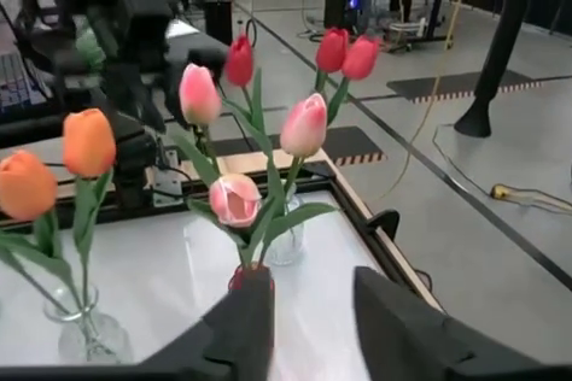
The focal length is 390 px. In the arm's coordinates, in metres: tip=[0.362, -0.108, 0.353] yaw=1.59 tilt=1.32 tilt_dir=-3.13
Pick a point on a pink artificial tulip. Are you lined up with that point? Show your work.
Pink artificial tulip: pixel (199, 100)
Going straight down, the gripper lands: below the image
Error right in the image ≈ -0.066 m
Error up in the image ≈ 0.202 m
Image right, in the arm's axes = (cos(yaw), sin(yaw)) = (cos(1.59), sin(1.59)) = (-0.019, 1.000)
Image up, in the arm's axes = (-sin(yaw), cos(yaw)) = (-1.000, -0.019)
Move = error right × image right + error up × image up = -0.066 × (-0.019, 1.000) + 0.202 × (-1.000, -0.019) = (-0.201, -0.070) m
New position = tip + move = (0.362, -0.108) + (-0.201, -0.070) = (0.161, -0.178) m
Distance to move = √((-0.201)² + (-0.070)²) = 0.213 m
Lined up (within 0.02 m)? 0.213 ≥ 0.02, so no
